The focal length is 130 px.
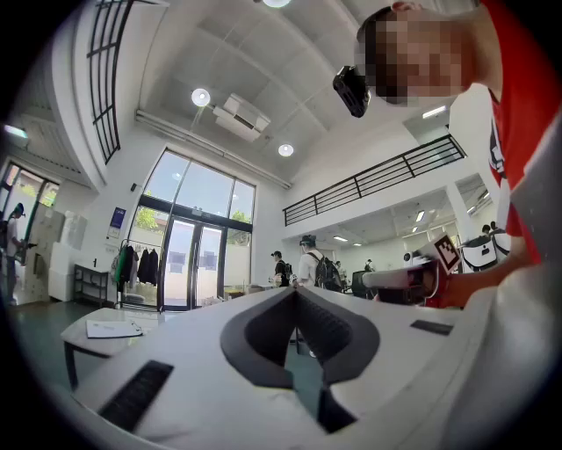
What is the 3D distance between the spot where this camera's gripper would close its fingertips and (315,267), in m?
1.36

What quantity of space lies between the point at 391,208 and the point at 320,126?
3.28m

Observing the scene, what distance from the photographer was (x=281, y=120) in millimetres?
3522

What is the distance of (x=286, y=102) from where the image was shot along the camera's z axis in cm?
299.3

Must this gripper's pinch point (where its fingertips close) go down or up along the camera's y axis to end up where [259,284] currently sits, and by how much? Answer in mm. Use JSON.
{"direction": "down", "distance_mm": 1706}

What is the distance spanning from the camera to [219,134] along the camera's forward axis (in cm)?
350.7

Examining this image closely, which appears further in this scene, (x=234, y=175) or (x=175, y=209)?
(x=234, y=175)

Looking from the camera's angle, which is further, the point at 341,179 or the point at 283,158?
the point at 283,158

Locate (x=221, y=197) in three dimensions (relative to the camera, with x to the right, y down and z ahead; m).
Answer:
(-1.976, -0.725, 3.684)

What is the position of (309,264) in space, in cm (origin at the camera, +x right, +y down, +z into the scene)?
(23.6, 47.2, 138.1)

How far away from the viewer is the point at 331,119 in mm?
3594

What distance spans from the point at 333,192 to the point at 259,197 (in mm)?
2330

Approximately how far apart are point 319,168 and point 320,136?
3.998 feet

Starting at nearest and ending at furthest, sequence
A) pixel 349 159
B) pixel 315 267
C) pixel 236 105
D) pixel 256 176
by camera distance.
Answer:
pixel 315 267 → pixel 236 105 → pixel 349 159 → pixel 256 176

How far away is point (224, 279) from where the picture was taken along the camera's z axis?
3.07m

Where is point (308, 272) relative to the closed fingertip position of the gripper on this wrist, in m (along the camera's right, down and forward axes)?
(0.220, 0.499, 1.269)

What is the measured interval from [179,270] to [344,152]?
5367mm

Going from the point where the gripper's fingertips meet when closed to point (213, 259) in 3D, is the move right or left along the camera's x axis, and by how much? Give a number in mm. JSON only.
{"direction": "left", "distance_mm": 1908}

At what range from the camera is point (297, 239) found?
5.06 metres

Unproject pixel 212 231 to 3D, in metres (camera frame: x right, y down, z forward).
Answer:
(-2.019, 0.270, 3.241)

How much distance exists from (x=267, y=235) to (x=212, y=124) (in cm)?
392.7

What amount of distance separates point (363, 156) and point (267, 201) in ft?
10.73

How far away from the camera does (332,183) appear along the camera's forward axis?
12.019 ft

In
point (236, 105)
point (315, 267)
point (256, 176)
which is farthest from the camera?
point (256, 176)

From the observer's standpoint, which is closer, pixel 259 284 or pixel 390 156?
pixel 390 156

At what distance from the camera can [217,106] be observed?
7.851 ft

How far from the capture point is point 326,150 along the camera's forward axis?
4.03 metres
